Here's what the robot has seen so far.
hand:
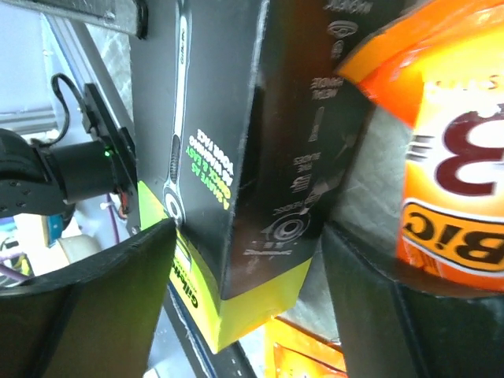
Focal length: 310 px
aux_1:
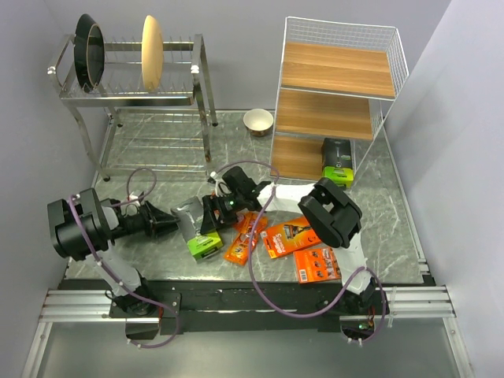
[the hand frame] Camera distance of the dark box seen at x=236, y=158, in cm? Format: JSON {"result_cm": 9.3}
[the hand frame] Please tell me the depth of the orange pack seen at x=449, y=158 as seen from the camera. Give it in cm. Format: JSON {"result_cm": 6.9}
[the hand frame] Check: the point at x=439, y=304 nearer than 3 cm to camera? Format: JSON {"result": false}
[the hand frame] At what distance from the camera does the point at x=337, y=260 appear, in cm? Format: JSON {"result_cm": 12.1}
